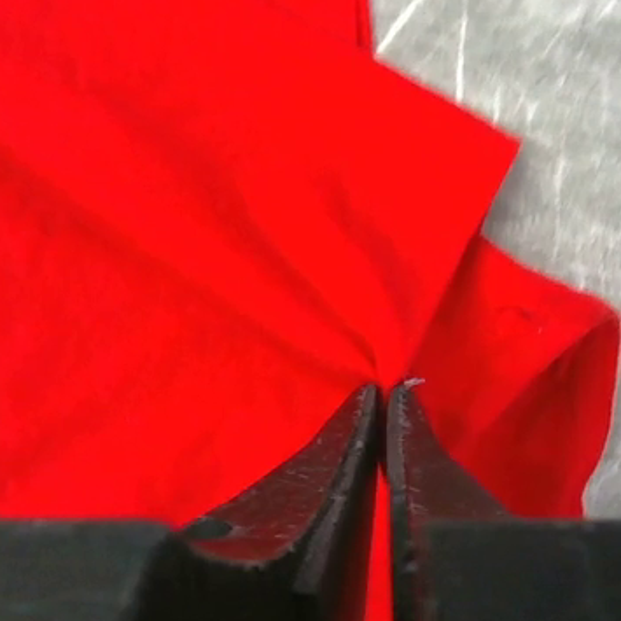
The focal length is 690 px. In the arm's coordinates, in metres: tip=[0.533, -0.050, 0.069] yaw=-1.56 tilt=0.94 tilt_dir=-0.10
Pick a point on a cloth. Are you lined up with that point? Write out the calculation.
Cloth: pixel (146, 216)
Spot straight below the gripper: (365, 391)
Error right in the image ≈ -0.060 m
Error up in the image ≈ 0.048 m
Image right, in the arm's axes = (cos(yaw), sin(yaw)) = (cos(-1.56), sin(-1.56)) = (0.011, -1.000)
Image up, in the arm's axes = (-sin(yaw), cos(yaw)) = (1.000, 0.011)
Move = error right · image right + error up · image up = -0.060 · (0.011, -1.000) + 0.048 · (1.000, 0.011) = (0.047, 0.061) m
Goal = tip + move = (0.533, -0.050) + (0.047, 0.061) = (0.580, 0.011) m
Distance to move = √(0.047² + 0.061²) = 0.077 m
Lined up (within 0.02 m)? 0.077 ≥ 0.02, so no
